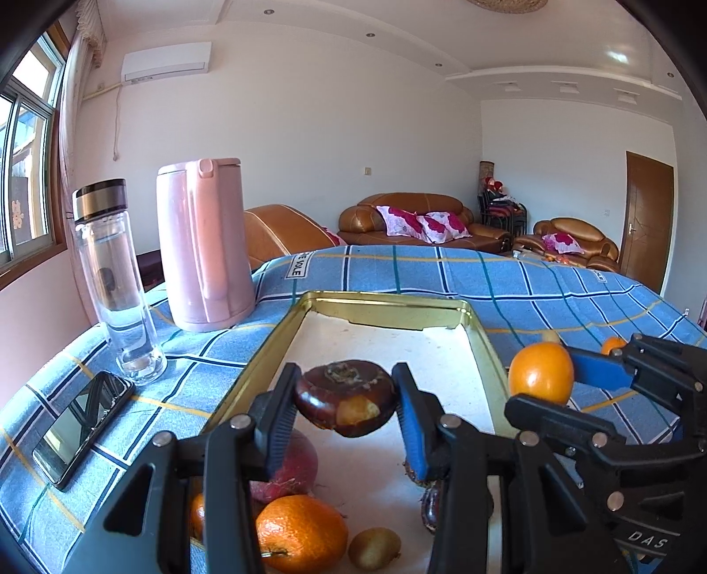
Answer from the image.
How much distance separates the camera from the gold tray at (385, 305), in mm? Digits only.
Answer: 319
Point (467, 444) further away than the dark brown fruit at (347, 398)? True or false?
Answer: False
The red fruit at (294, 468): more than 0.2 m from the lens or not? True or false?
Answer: False
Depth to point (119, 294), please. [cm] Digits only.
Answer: 20.0
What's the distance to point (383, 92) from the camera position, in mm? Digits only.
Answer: 2469
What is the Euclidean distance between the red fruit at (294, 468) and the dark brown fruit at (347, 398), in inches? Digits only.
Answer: 2.7
